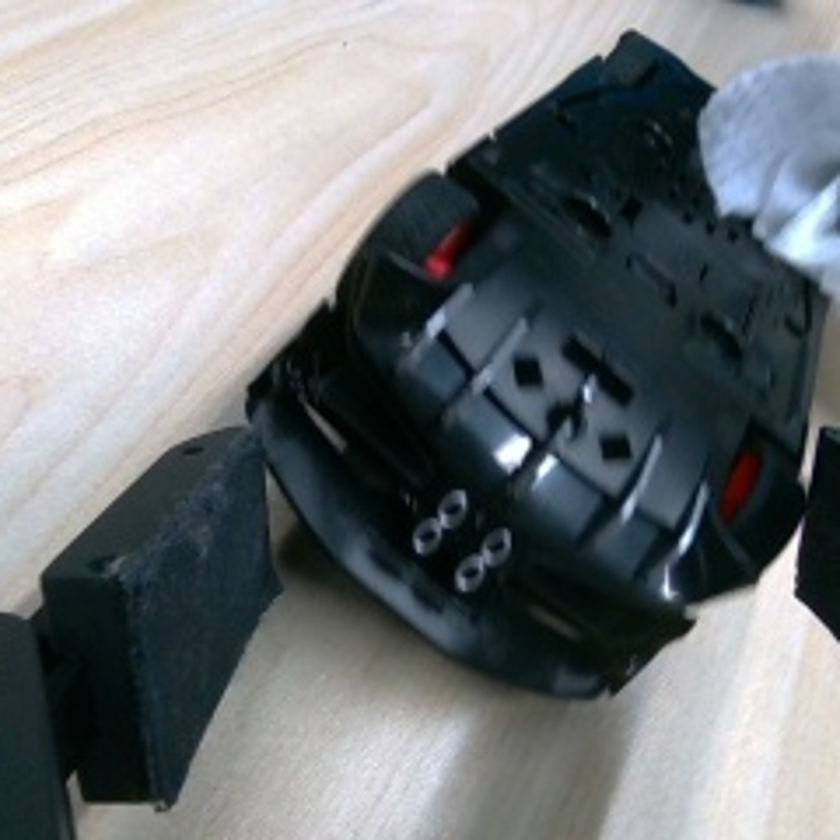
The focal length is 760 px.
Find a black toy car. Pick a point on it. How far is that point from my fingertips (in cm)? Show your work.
Where the fingertips would meet: at (534, 470), depth ≈ 11.4 cm
Black toy car: at (526, 411), depth ≈ 8.3 cm
Ahead = object depth − fingertip depth = 8.3 − 11.4 = -3.1 cm
Right of the fingertips ≈ -0.3 cm
Down from the fingertips ≈ -0.8 cm
Straight-line distance = √(ahead² + right² + down²) = √((-3.1)² + (-0.3)² + (-0.8)²) = 3.2 cm
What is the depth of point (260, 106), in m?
0.161
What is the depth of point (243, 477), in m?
0.081
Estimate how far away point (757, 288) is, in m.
0.111
